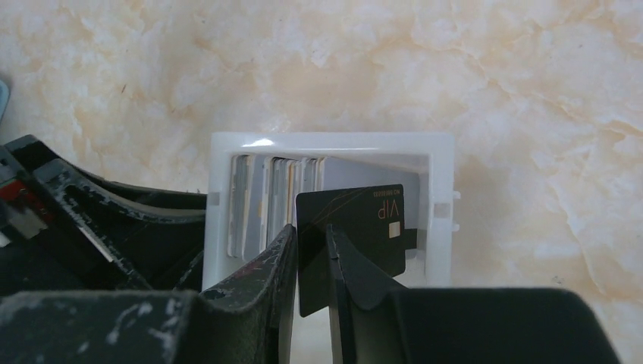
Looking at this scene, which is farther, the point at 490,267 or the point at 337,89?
the point at 337,89

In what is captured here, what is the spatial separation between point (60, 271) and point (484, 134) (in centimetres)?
23.3

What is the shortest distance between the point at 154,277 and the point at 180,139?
13.8 cm

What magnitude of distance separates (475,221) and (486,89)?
0.285 ft

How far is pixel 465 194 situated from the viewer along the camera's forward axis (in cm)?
21.4

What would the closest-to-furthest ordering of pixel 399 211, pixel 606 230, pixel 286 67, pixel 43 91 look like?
pixel 399 211
pixel 606 230
pixel 286 67
pixel 43 91

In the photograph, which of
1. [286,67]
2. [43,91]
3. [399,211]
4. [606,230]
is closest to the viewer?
[399,211]

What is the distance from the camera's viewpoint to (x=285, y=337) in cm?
11.0

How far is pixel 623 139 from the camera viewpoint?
19.5 cm

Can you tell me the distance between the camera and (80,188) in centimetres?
11.6

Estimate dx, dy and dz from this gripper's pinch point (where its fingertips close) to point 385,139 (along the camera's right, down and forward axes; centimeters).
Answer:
(3.6, -4.3, 1.4)

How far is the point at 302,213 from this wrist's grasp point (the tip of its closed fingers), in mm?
13

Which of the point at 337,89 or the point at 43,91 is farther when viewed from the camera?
the point at 43,91

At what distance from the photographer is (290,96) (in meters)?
0.246

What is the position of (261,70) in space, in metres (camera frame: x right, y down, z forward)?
(-0.047, -0.088, 0.253)

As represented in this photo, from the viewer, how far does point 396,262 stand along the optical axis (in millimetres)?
170

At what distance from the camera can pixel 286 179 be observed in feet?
0.533

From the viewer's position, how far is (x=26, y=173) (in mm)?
120

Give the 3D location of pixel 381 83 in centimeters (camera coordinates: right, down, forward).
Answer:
(4.2, -7.1, 23.1)

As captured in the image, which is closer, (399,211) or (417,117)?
(399,211)

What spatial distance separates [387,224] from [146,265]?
0.392 ft

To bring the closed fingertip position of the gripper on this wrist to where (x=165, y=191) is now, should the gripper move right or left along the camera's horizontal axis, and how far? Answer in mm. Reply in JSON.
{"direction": "left", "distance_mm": 93}

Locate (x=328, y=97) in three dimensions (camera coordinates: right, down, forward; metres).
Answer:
(0.005, -0.063, 0.239)

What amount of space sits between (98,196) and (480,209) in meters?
0.207

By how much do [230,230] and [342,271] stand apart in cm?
9.4

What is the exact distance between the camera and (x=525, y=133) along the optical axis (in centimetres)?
20.7

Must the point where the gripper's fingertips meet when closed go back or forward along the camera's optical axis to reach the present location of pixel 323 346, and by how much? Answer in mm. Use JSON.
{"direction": "forward", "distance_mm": 80}
